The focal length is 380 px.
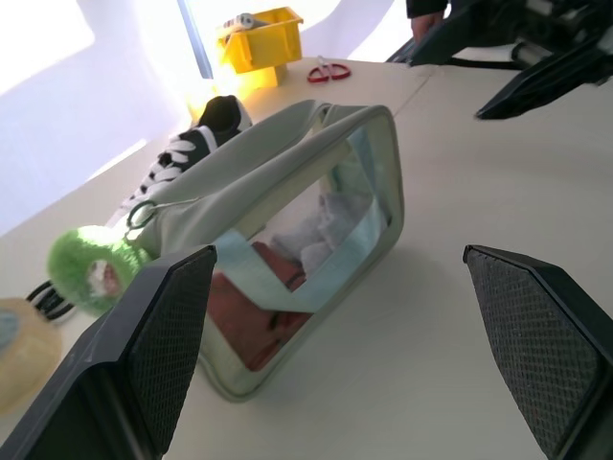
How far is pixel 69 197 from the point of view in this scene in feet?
1.877

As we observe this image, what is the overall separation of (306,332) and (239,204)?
0.148m

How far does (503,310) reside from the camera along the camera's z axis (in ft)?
0.281

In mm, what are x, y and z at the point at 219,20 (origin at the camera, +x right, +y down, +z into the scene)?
(-208, -513, 897)

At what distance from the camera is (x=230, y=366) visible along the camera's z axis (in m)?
0.275

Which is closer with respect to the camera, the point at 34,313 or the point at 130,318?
the point at 130,318

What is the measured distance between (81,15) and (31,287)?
1.747 ft

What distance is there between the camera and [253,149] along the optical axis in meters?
0.301

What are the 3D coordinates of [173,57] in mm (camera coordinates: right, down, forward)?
(-302, -401, 852)

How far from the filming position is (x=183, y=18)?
2.760 ft

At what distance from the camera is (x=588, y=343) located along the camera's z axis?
6.0 centimetres

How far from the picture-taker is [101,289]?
0.245 m

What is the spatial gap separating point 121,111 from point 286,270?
658mm

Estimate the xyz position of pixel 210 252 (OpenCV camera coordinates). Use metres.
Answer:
(-0.025, 0.005, 0.100)

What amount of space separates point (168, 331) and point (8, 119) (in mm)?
782

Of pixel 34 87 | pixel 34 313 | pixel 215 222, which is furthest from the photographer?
pixel 34 87

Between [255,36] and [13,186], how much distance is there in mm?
515

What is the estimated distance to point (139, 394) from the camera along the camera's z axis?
6.2cm

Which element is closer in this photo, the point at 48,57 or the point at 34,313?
the point at 34,313

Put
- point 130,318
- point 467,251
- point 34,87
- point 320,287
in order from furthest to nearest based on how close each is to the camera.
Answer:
point 34,87 > point 320,287 > point 467,251 > point 130,318

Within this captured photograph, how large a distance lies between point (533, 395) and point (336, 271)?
23.5 cm

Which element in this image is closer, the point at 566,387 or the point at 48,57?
the point at 566,387

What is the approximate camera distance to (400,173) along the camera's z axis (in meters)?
0.353
